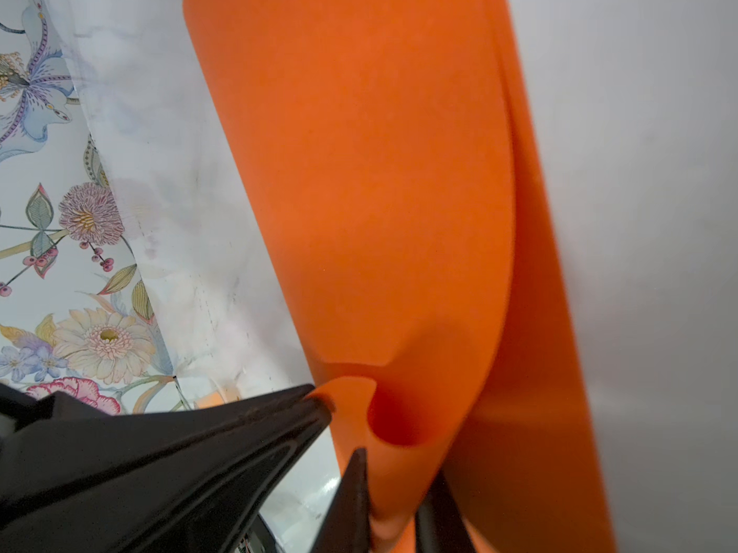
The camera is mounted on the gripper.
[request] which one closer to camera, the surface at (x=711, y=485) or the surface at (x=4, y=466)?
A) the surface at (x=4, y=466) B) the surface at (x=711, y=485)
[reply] B
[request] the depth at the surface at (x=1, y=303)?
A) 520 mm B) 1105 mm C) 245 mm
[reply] A
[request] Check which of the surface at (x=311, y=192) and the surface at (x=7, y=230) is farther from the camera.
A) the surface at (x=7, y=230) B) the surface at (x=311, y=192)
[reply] A
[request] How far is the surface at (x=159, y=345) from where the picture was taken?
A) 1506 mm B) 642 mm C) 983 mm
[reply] B
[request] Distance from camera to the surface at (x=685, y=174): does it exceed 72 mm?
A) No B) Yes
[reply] A
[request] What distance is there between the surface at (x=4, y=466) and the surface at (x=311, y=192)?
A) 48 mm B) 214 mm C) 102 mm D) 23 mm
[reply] C
